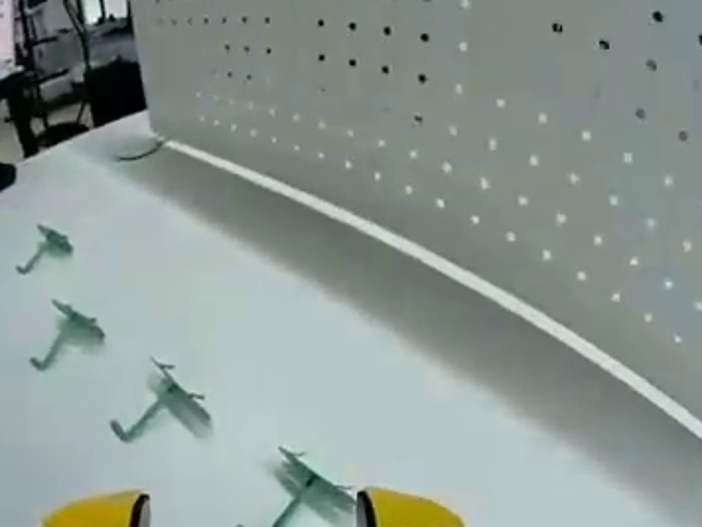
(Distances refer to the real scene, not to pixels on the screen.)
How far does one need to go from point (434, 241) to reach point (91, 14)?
20.689 ft

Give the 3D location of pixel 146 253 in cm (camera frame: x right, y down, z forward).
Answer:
(-15.0, -0.9, 28.3)

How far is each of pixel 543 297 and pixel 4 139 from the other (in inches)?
153.49

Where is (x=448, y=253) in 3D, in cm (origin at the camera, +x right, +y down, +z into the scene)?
(6.8, -0.8, 28.6)

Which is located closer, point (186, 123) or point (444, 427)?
point (444, 427)

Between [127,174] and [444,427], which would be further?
[127,174]

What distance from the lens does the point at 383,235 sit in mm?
315

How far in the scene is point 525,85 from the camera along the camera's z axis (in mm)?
197

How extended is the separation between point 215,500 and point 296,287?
0.145m

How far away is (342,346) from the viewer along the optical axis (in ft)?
0.758

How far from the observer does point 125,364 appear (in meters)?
0.202

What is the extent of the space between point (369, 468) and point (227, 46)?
0.332 m

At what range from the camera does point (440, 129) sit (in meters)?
0.245

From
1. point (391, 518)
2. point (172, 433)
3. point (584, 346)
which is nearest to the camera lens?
point (391, 518)

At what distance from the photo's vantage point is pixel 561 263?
0.763 ft

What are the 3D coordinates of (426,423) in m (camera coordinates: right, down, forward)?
(0.041, 0.078, 0.197)

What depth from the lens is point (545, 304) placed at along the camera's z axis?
0.252 meters

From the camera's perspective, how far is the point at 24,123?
650mm

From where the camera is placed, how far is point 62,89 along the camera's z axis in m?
3.211

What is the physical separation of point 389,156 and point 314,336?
0.429 ft

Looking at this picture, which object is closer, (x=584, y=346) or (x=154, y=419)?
(x=154, y=419)

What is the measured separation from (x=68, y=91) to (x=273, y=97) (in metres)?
4.354

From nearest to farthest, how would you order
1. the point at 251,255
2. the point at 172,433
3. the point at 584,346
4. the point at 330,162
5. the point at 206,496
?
the point at 206,496 → the point at 172,433 → the point at 584,346 → the point at 251,255 → the point at 330,162
